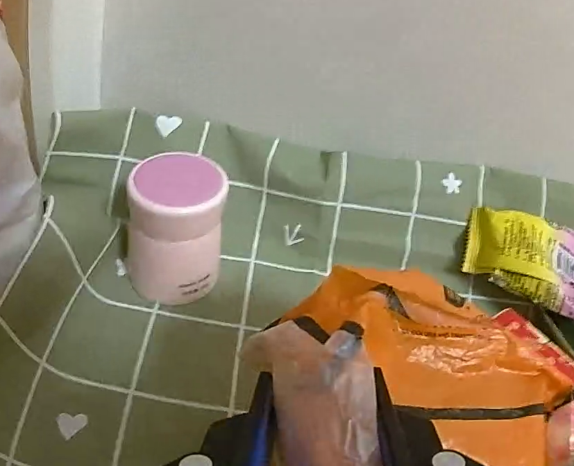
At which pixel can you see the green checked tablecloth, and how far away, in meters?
(99, 368), 0.184 meters

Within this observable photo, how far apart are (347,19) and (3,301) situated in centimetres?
21.8

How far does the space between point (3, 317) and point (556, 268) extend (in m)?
0.299

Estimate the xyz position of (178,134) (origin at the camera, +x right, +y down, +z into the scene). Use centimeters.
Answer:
(-6.5, -6.0, 24.9)

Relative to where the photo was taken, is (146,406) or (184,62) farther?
(184,62)

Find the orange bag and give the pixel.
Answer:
(459, 389)

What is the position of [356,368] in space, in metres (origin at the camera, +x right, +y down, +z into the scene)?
(0.016, 0.031, 0.094)

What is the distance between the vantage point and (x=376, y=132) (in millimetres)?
260

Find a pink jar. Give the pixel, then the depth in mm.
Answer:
(175,227), 190 mm

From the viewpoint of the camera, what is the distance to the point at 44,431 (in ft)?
0.499

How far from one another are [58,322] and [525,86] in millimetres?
296

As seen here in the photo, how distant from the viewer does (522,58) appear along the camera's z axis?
0.217 metres

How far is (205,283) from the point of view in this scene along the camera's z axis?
0.742 feet

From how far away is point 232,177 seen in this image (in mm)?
262

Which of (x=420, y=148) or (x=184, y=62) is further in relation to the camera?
(x=420, y=148)

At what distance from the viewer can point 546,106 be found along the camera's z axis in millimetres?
233

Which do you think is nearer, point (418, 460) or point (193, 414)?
point (418, 460)

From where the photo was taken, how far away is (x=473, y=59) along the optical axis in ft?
0.730

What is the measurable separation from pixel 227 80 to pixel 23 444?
0.222 meters

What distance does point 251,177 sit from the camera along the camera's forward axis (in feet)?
0.857
